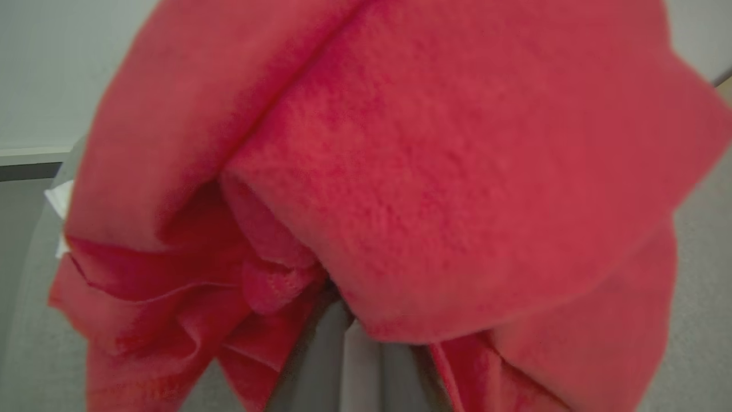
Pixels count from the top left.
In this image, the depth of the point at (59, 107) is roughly 14.2 in.
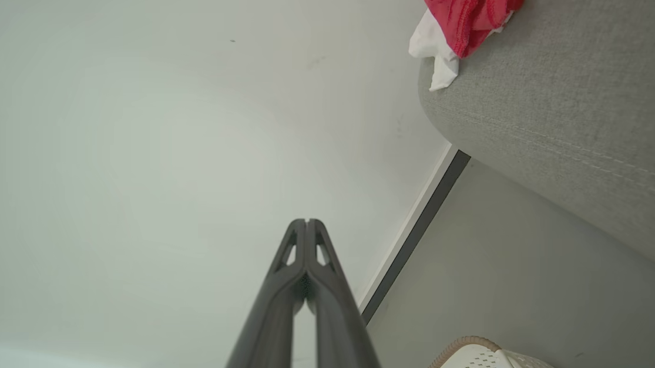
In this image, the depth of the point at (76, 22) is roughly 19.3 in.
